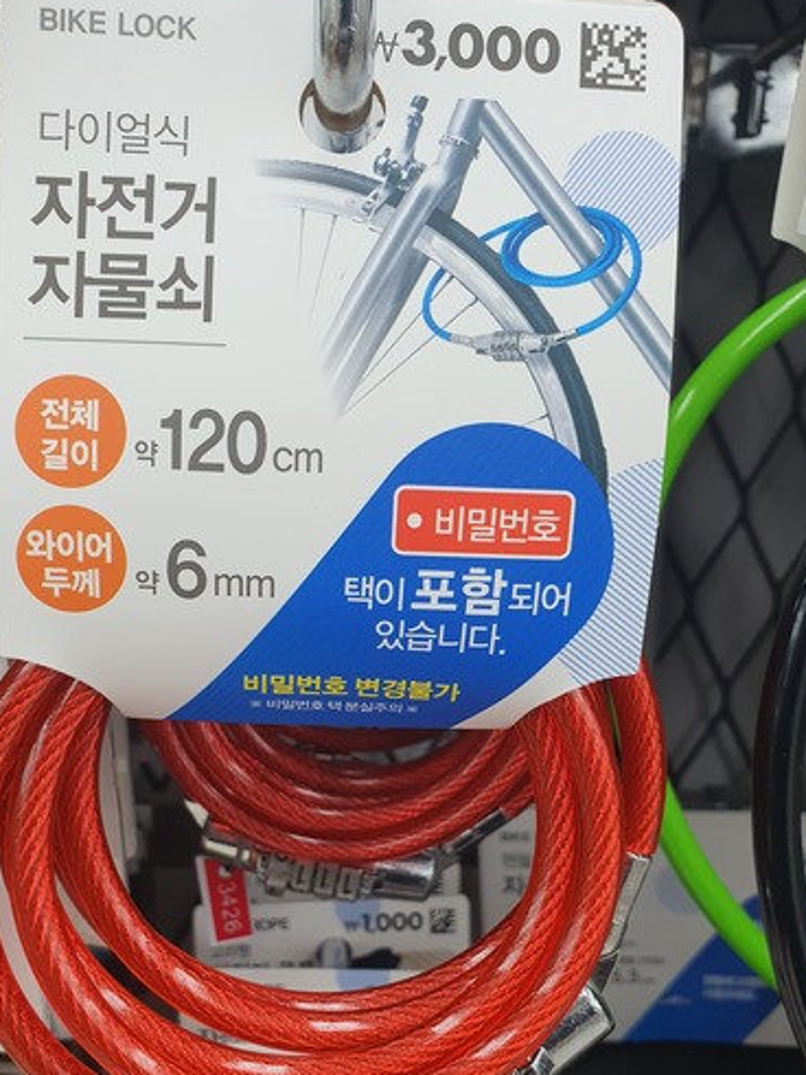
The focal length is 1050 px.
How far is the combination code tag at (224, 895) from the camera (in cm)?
25.3
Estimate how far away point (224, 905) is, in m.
0.252
